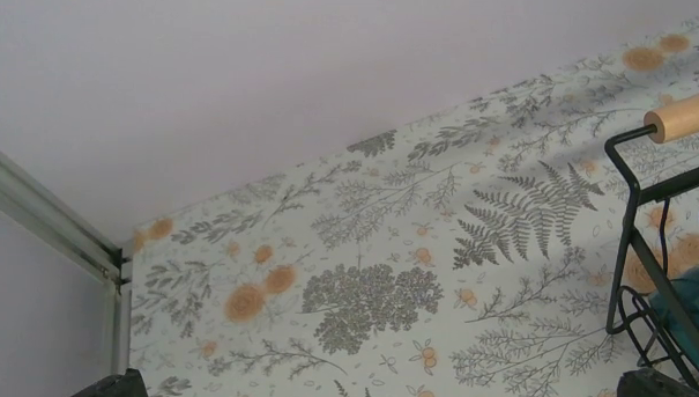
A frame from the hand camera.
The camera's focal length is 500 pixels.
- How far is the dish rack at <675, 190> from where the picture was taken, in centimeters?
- Roughly 27.0 cm.
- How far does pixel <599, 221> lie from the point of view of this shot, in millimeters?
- Estimated at 436 mm.
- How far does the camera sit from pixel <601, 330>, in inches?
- About 15.0 in from the camera.
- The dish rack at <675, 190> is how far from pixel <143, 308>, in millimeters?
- Approximately 476 mm.
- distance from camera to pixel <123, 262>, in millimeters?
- About 588 mm.
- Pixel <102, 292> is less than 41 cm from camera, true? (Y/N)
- N
